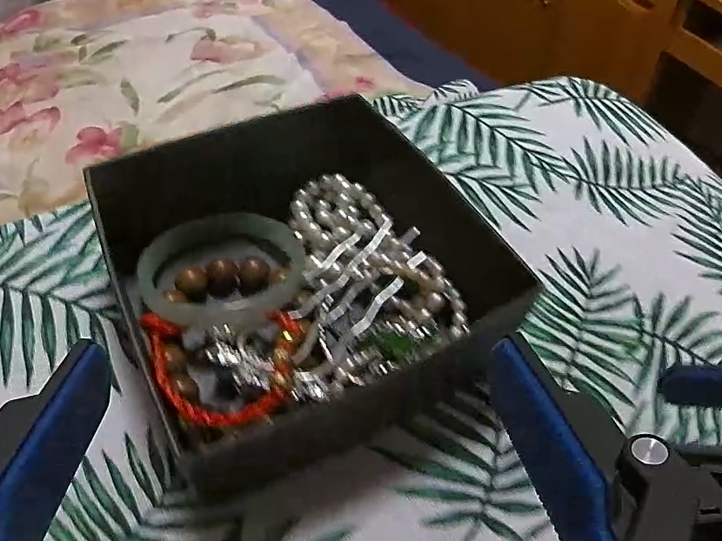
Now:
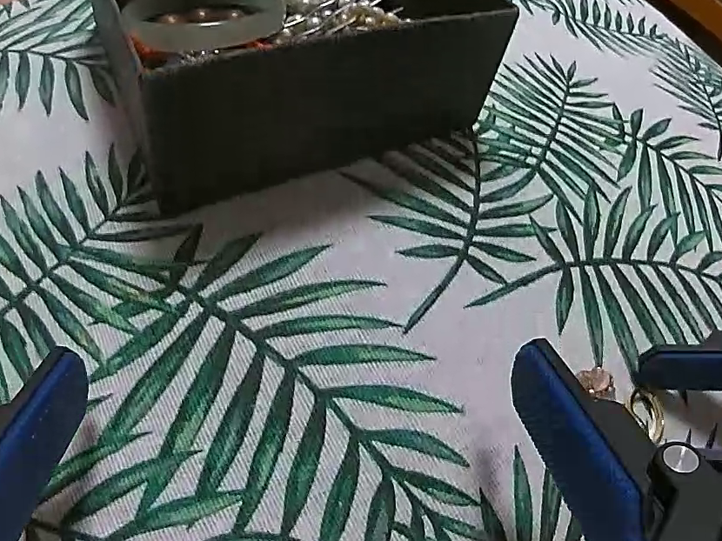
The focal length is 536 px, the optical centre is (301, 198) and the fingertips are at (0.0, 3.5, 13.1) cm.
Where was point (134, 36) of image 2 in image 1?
[154, 308]
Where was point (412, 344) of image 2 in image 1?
out of view
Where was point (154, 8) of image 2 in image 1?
[169, 249]
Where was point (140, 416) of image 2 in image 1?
out of view
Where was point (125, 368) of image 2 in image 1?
out of view
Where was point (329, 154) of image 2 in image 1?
[356, 436]
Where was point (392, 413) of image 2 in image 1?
out of view
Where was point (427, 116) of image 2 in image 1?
[451, 376]
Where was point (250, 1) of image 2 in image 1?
[267, 238]
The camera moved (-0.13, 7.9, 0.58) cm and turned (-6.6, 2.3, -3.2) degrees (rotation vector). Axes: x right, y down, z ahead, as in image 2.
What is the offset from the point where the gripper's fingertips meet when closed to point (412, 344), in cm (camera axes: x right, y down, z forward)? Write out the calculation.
In image 1: out of view, so can't triangulate
Depth by eye ≈ 14.6 cm
Right of the camera ≈ 3.2 cm
Down from the camera ≈ 4.1 cm
Offset = (right, down, depth) - fingertips = (3.2, 4.1, 14.6) - (0.0, 3.5, 13.1) = (3.2, 0.6, 1.5) cm
Is that point where the fingertips would close? maybe
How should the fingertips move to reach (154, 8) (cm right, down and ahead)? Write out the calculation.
In image 1: (169, 249)
Lens distortion: too large to triangulate
Depth by eye ≈ 22.6 cm
Right of the camera ≈ -6.7 cm
Down from the camera ≈ -8.7 cm
Offset = (right, down, depth) - fingertips = (-6.7, -8.7, 22.6) - (0.0, 3.5, 13.1) = (-6.7, -12.2, 9.5) cm
Is that point where the fingertips would close? no
